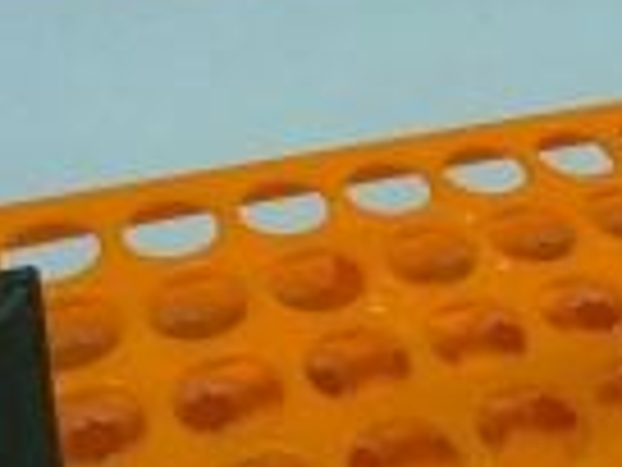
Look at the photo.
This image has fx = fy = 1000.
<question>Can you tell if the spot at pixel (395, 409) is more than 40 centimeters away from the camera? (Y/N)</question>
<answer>N</answer>
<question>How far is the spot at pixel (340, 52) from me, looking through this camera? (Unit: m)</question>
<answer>0.347</answer>
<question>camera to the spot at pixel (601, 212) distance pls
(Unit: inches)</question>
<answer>8.2</answer>
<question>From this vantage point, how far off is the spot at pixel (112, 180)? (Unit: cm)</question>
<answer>29.0</answer>
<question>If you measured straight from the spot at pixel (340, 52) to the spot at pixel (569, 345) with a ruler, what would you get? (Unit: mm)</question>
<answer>194</answer>
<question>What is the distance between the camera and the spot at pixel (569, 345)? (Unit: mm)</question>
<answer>175</answer>
